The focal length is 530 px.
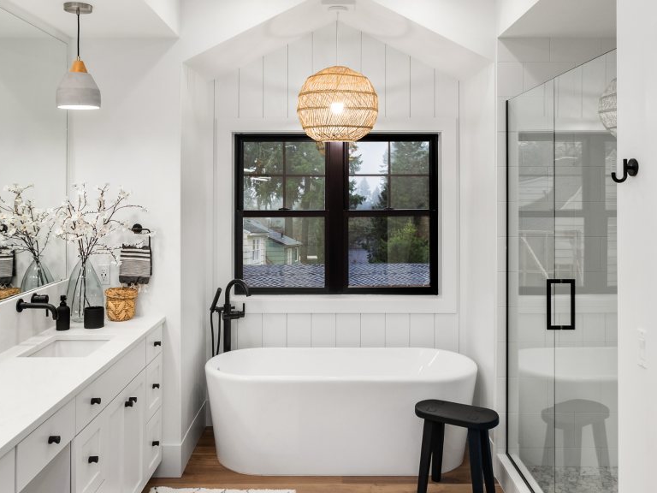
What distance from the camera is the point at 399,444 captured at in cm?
282

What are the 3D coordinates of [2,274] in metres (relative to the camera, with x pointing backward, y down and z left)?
(-2.27, 0.12, 1.37)

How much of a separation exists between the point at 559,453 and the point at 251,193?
2.39 metres

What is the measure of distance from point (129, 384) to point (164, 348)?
0.54 metres

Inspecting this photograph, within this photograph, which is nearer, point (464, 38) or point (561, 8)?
point (561, 8)

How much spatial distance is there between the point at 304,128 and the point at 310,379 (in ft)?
4.34

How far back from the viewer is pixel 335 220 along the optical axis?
3.60 metres

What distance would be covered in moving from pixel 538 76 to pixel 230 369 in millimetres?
2445

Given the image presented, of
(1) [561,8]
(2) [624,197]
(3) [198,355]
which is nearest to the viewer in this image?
(2) [624,197]

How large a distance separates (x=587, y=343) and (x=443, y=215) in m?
1.53

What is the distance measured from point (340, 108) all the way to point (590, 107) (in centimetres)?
120

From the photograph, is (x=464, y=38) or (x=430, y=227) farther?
(x=430, y=227)

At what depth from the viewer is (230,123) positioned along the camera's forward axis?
3.48 metres

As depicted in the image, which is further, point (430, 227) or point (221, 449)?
point (430, 227)

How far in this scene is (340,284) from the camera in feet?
11.8

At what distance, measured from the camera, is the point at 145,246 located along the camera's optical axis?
9.42 ft

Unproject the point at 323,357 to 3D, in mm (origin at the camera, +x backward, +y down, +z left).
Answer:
(-3442, 716, 29)

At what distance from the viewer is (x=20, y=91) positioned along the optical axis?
243 cm

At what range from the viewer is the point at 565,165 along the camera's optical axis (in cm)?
224

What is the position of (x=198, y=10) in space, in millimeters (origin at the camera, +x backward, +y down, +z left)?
(-2882, -1269, 696)

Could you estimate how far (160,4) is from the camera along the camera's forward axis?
8.41ft

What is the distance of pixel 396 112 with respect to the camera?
3.46 meters

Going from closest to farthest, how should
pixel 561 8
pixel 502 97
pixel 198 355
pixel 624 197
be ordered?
pixel 624 197, pixel 561 8, pixel 502 97, pixel 198 355
